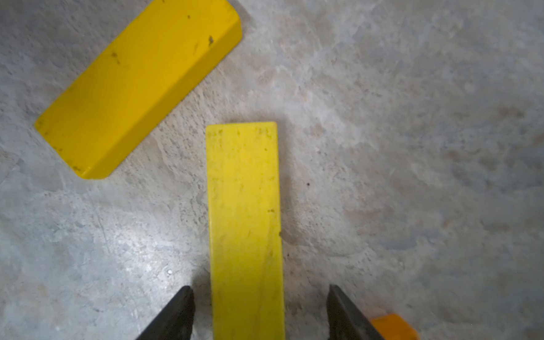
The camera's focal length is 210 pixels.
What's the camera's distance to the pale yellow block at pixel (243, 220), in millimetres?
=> 79
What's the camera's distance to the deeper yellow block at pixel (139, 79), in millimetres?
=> 84
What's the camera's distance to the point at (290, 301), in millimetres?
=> 99
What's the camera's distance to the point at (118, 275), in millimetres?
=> 94
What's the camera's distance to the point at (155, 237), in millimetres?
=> 97
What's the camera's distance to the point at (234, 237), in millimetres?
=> 78
